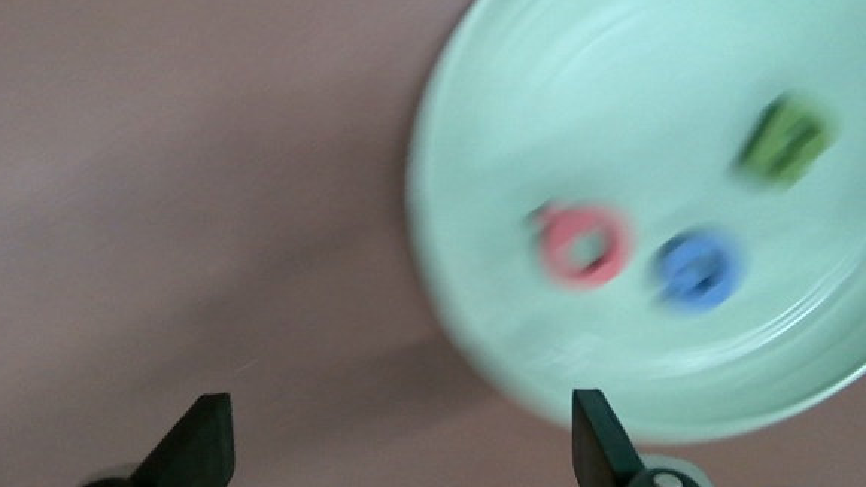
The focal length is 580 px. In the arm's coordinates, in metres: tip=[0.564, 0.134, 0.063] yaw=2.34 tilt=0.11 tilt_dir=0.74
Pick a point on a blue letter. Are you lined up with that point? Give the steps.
Blue letter: at (698, 267)
Where the gripper would land: (411, 303)
Offset right in the image ≈ 0.111 m
Offset up in the image ≈ 0.015 m
Image right, in the arm's axes = (cos(yaw), sin(yaw)) = (cos(2.34), sin(2.34)) = (-0.696, 0.718)
Image up, in the arm's axes = (-sin(yaw), cos(yaw)) = (-0.718, -0.696)
Move = offset right * image right + offset up * image up = 0.111 * (-0.696, 0.718) + 0.015 * (-0.718, -0.696) = (-0.088, 0.069) m
New position = tip + move = (0.564, 0.134) + (-0.088, 0.069) = (0.476, 0.203) m
Length of the move = sqrt((-0.088)^2 + 0.069^2) = 0.112 m
Lined up (within 0.02 m)? 0.112 >= 0.02, so no
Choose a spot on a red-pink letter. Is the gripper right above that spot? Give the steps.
Red-pink letter: at (585, 244)
Where the gripper would land: (411, 303)
Offset right in the image ≈ 0.067 m
Offset up in the image ≈ 0.026 m
Image right, in the arm's axes = (cos(yaw), sin(yaw)) = (cos(2.34), sin(2.34)) = (-0.696, 0.718)
Image up, in the arm's axes = (-sin(yaw), cos(yaw)) = (-0.718, -0.696)
Move = offset right * image right + offset up * image up = 0.067 * (-0.696, 0.718) + 0.026 * (-0.718, -0.696) = (-0.065, 0.030) m
New position = tip + move = (0.564, 0.134) + (-0.065, 0.030) = (0.499, 0.164) m
Length of the move = sqrt((-0.065)^2 + 0.030^2) = 0.072 m
Lined up (within 0.02 m)? 0.072 >= 0.02, so no
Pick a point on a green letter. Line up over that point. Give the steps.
Green letter: at (783, 140)
Where the gripper would land: (411, 303)
Offset right in the image ≈ 0.140 m
Offset up in the image ≈ 0.064 m
Image right, in the arm's axes = (cos(yaw), sin(yaw)) = (cos(2.34), sin(2.34)) = (-0.696, 0.718)
Image up, in the arm's axes = (-sin(yaw), cos(yaw)) = (-0.718, -0.696)
Move = offset right * image right + offset up * image up = 0.140 * (-0.696, 0.718) + 0.064 * (-0.718, -0.696) = (-0.143, 0.056) m
New position = tip + move = (0.564, 0.134) + (-0.143, 0.056) = (0.421, 0.190) m
Length of the move = sqrt((-0.143)^2 + 0.056^2) = 0.154 m
Lined up before moving (within 0.02 m)? 0.154 >= 0.02, so no
